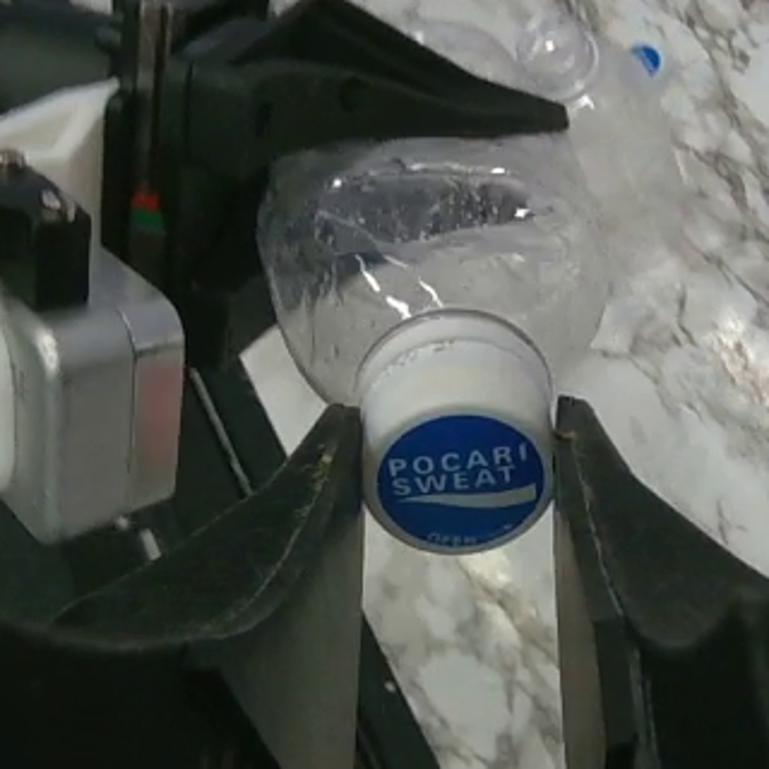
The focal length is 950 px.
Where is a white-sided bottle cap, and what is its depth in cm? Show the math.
Pixel: (452, 385)
Edges: (455, 313), (455, 551)
Size in pixels = 551 - 313 = 238 px
Actual size: about 3.5 cm
Depth = focal length * actual size / size in pixels = 950 * 3.5 / 238 = 14.0 cm
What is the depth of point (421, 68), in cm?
26.2
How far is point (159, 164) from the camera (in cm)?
18.7
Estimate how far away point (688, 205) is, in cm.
53.6
